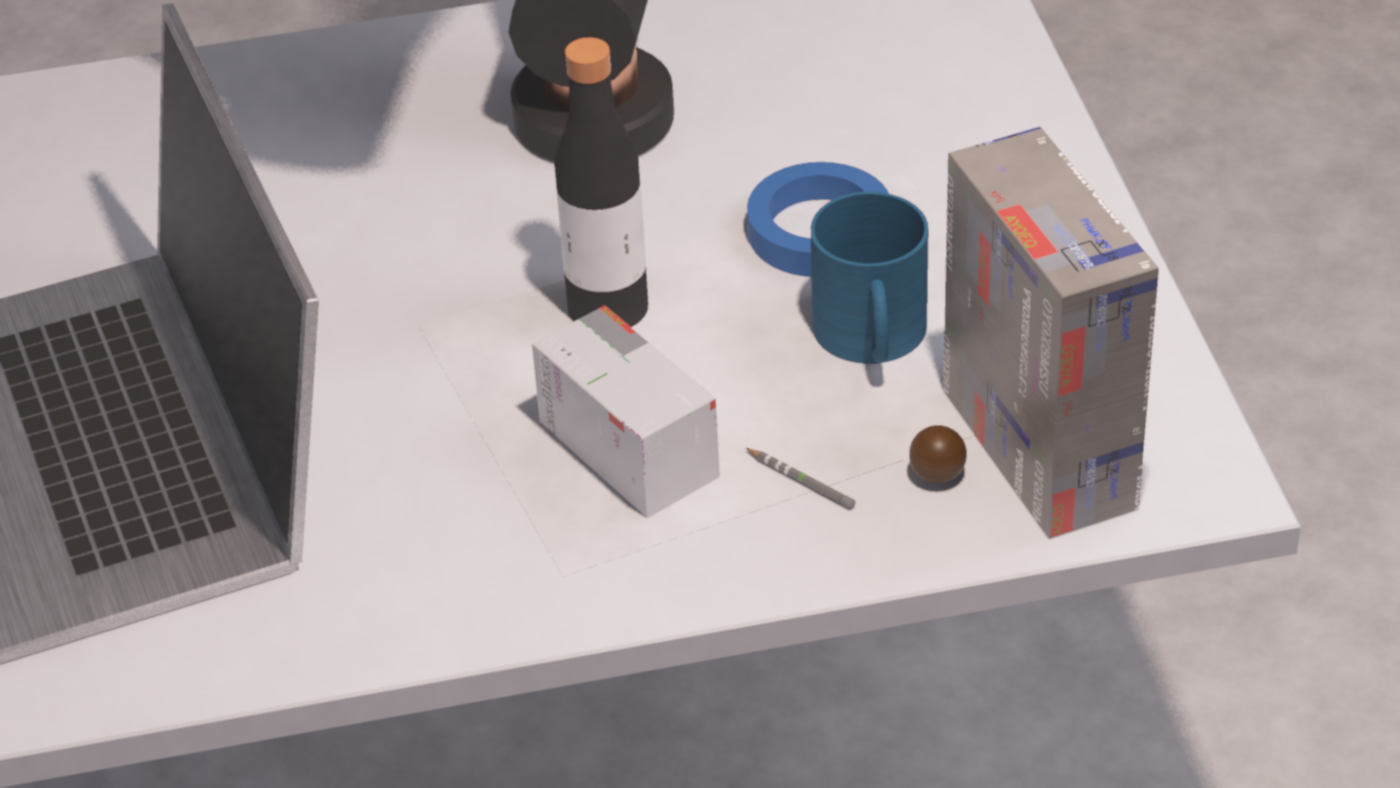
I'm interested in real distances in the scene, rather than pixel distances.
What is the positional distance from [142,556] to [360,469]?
166 mm

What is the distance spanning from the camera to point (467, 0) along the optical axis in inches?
140.78

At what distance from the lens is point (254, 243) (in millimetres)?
1920

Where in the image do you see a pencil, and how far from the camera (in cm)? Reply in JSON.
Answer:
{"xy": [803, 478], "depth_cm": 200.1}

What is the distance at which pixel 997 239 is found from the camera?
1887 mm

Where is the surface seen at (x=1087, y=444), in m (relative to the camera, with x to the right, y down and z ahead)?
(0.254, 0.033, 1.910)

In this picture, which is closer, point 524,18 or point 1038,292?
point 1038,292

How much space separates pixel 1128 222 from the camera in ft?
7.222

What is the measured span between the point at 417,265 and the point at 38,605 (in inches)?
16.57

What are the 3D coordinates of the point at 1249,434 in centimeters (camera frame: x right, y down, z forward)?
(38.1, 2.8, 202.4)

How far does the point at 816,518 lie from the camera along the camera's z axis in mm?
1981

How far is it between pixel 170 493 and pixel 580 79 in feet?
1.313

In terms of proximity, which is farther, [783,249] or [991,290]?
[783,249]

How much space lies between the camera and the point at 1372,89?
336.7 cm

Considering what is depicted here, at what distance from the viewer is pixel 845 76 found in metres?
2.353

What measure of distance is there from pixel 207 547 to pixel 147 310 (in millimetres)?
260

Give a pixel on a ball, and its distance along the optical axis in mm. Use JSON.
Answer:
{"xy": [937, 454], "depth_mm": 1974}

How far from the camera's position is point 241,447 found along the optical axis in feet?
6.687
